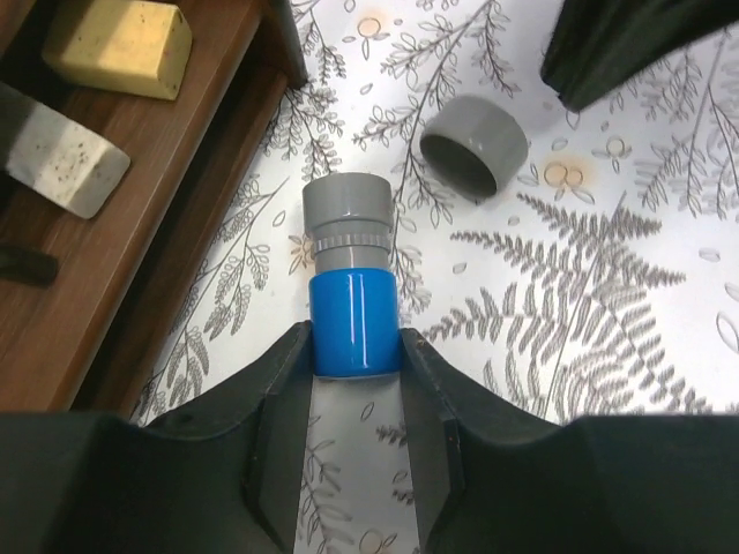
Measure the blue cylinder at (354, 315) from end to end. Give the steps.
True size ≈ 3.1 cm
Endpoints: (351, 269), (359, 376)
Size in pixels = sqrt((359 - 351)^2 + (376 - 269)^2) = 107 px
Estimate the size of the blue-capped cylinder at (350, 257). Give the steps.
True size ≈ 6.0 cm
Endpoints: (345, 173), (359, 377)
Size in pixels = sqrt((359 - 345)^2 + (377 - 173)^2) = 204 px
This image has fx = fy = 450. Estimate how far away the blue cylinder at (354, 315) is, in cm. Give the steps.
Distance from the camera = focal length * true size / size in pixels = 450 * 3.1 / 107 = 13.0 cm
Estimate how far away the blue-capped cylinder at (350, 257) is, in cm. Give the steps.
Distance from the camera = focal length * true size / size in pixels = 450 * 6.0 / 204 = 13.2 cm
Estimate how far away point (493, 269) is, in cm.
15.7
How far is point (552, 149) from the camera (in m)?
0.16
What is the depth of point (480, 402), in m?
0.08
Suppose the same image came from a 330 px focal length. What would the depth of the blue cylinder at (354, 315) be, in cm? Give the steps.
Distance from the camera = focal length * true size / size in pixels = 330 * 3.1 / 107 = 9.6 cm
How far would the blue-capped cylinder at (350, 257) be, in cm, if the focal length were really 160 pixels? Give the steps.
Distance from the camera = focal length * true size / size in pixels = 160 * 6.0 / 204 = 4.7 cm
